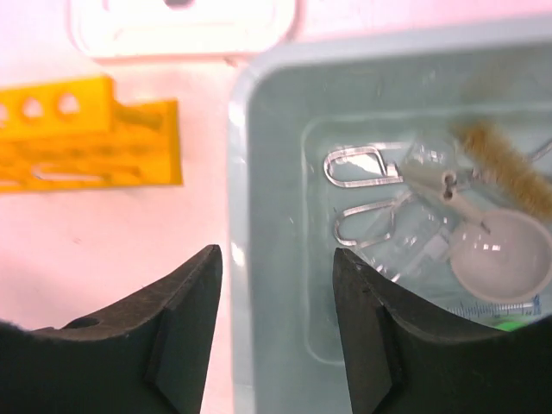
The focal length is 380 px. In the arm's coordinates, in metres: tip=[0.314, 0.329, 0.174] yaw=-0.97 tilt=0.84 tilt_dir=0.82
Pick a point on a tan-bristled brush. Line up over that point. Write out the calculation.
Tan-bristled brush: pixel (488, 147)
Where the gripper would land: (326, 217)
Offset right in the image: about 0.122 m
Offset up in the image: about 0.056 m
Image right, in the arm's axes = (cos(yaw), sin(yaw)) = (cos(-0.97), sin(-0.97)) = (0.565, -0.825)
Image up, in the arm's axes = (-sin(yaw), cos(yaw)) = (0.825, 0.565)
Move = offset right * image right + offset up * image up = 0.122 * (0.565, -0.825) + 0.056 * (0.825, 0.565) = (0.115, -0.069) m
Target = tip + move = (0.314, 0.329) + (0.115, -0.069) = (0.429, 0.260) m
Distance to move = sqrt(0.115^2 + (-0.069)^2) = 0.134 m
Lined up to begin with (within 0.02 m)? 0.134 >= 0.02, so no
